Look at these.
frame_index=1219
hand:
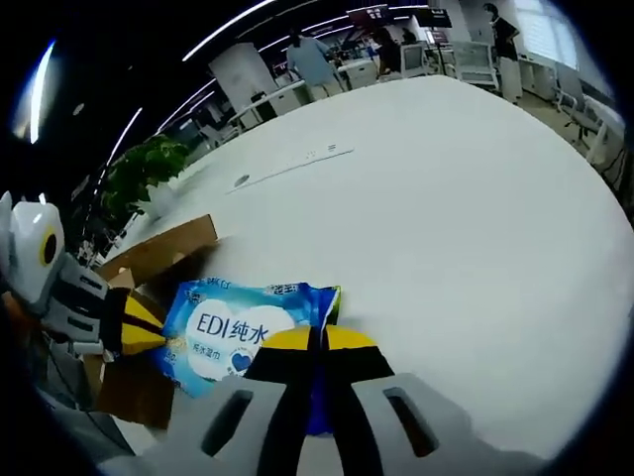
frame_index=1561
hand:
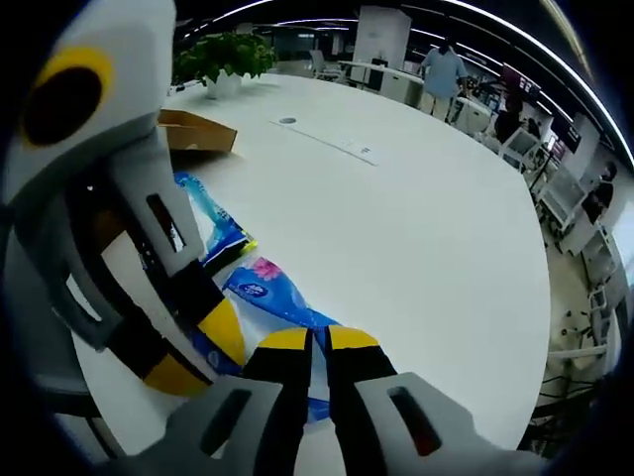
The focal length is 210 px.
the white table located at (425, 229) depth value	10.3 inches.
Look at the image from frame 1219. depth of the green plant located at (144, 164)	18.7 inches.
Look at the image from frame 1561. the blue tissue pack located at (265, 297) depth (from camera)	5.4 inches.
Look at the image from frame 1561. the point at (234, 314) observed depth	3.7 inches.
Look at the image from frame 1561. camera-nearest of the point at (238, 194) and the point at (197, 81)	The point at (238, 194).
